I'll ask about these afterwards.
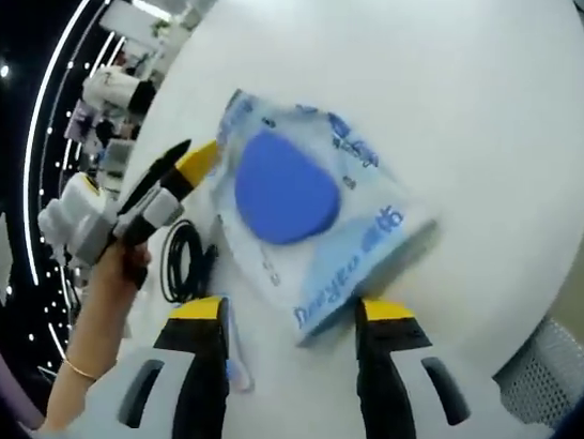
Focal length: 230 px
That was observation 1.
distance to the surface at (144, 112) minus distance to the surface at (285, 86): 172.5 cm
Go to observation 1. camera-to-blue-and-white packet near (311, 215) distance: 14.2 cm
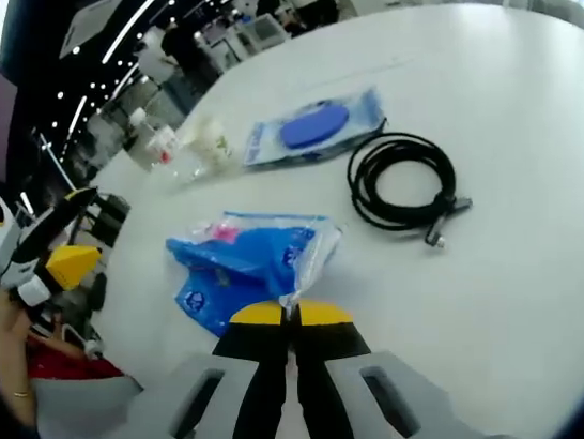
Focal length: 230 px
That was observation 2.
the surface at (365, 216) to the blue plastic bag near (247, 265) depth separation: 7.2 cm
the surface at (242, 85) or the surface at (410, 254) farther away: The surface at (242, 85)
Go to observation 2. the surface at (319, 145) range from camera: 27.6 cm
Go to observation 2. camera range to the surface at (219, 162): 34.9 cm
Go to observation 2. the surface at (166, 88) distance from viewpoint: 267.3 cm
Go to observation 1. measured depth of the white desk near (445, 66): 9.8 cm
